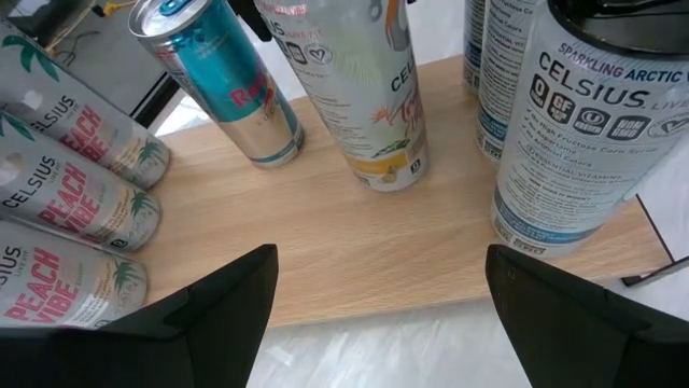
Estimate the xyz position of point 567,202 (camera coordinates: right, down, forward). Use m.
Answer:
(0.092, 0.002, 0.145)

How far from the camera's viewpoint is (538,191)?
0.150 m

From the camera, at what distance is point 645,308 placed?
0.215 ft

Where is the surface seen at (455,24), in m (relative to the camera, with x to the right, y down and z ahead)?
(0.115, -0.185, 0.369)

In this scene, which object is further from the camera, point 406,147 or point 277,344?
point 277,344

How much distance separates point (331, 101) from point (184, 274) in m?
0.187

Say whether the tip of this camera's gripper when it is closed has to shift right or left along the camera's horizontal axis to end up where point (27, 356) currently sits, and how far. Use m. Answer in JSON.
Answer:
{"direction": "left", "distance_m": 0.043}

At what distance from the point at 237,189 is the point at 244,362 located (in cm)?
22.6

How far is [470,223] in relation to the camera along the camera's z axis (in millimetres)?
229

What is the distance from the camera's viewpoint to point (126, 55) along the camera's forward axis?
2207 mm

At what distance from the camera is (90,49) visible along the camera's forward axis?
2360 mm

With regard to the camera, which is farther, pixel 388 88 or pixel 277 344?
pixel 277 344

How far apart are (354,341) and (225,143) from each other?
204mm

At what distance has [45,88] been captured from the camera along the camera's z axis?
222 mm

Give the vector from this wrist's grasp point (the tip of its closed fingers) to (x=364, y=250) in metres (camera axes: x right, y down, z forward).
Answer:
(0.001, 0.017, 0.130)

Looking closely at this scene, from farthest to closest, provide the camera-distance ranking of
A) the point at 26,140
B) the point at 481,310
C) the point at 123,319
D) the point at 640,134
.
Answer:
the point at 481,310 → the point at 26,140 → the point at 640,134 → the point at 123,319

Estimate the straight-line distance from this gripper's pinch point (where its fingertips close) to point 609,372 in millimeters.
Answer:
62

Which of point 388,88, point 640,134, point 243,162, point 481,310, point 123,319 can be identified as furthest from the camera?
point 243,162

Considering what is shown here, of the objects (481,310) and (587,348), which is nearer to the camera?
(587,348)

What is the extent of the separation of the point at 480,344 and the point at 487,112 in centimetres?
15.6

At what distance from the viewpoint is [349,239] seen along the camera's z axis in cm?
24.5

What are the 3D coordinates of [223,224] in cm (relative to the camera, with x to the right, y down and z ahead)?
(-10.0, 2.1, 27.9)

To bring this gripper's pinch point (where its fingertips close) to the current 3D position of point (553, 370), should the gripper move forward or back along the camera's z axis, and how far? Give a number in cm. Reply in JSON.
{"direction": "back", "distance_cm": 3.3}

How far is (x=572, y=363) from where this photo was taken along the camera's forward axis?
0.071 metres

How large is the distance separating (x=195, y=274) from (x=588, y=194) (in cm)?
25.5

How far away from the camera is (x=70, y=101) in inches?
9.26
